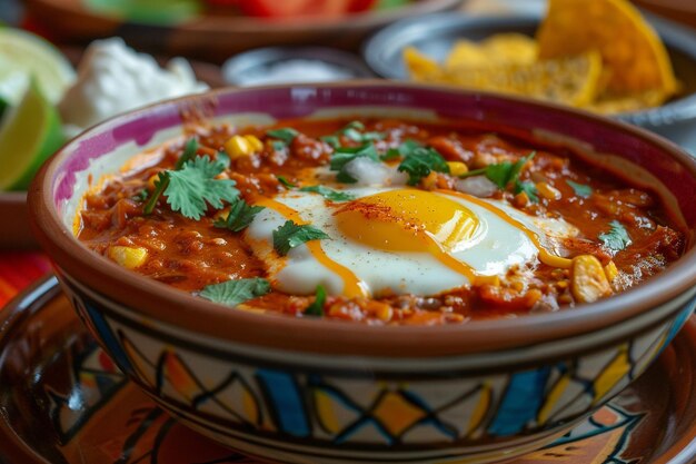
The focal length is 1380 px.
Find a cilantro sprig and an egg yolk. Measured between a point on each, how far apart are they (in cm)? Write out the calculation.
Cilantro sprig: at (194, 188), depth: about 41.4 cm
Egg yolk: at (411, 225), depth: about 38.0 cm
Offset across the image: about 6.5 cm
Depth offset = 41.4 - 38.0 = 3.4 cm
Straight-line distance = sqrt(offset across the image^2 + depth offset^2) = sqrt(6.5^2 + 3.4^2) = 7.3 cm
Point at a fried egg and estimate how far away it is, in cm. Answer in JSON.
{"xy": [401, 243], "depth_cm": 37.7}
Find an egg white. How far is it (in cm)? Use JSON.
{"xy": [394, 265], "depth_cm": 37.0}
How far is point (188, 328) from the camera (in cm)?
31.9
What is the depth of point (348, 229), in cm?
38.4
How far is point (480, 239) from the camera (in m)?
0.385
